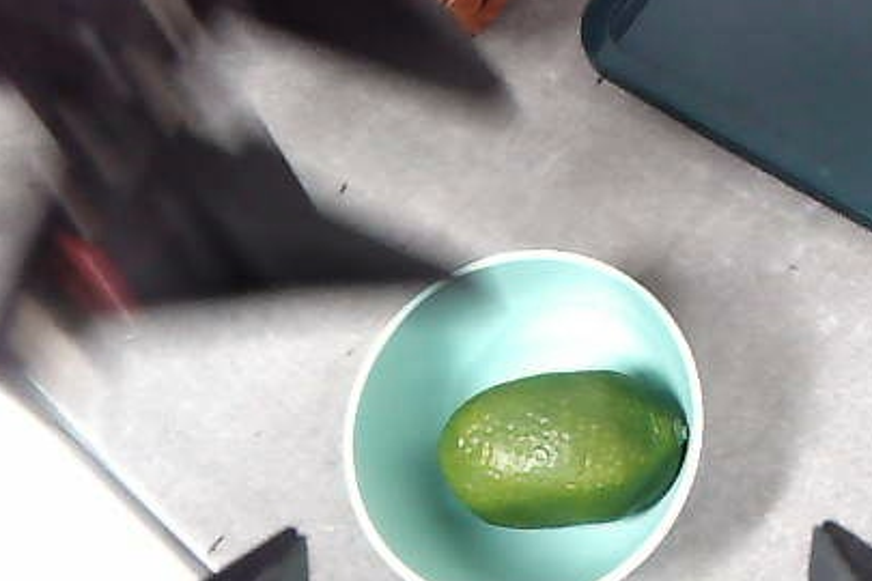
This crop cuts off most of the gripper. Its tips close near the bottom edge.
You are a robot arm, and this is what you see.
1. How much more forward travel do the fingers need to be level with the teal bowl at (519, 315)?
Approximately 235 mm.
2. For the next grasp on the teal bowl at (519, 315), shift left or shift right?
I'd say left.
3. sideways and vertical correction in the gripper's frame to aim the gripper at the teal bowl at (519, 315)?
You'd move 15 mm to the left and 56 mm down.
